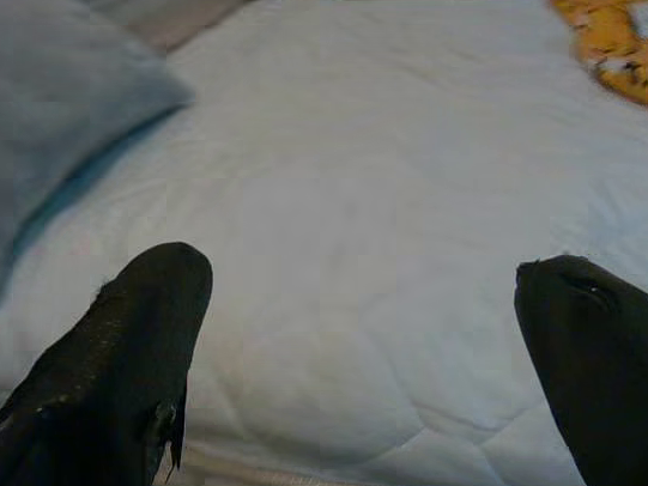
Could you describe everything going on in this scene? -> Two dark gripper fingers reach in from the bottom corners over a pale, quilted surface that looks like bedding or a mat. A grey-blue cushion-like item lies at the upper left, and part of an orange-yellow patterned item shows at the upper right. The middle of the pale surface is empty.
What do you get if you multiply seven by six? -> Seven times six is 42.
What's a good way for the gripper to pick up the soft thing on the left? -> Pinch it firmly by an edge or corner and lift slowly, since it looks soft and may sag.
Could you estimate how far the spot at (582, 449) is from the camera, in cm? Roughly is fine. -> 8 centimetres.
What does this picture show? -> It shows a gripper's two dark fingers above a whitish quilted surface, with a grey-blue cushion-like item and an orange-yellow item near the upper corners.
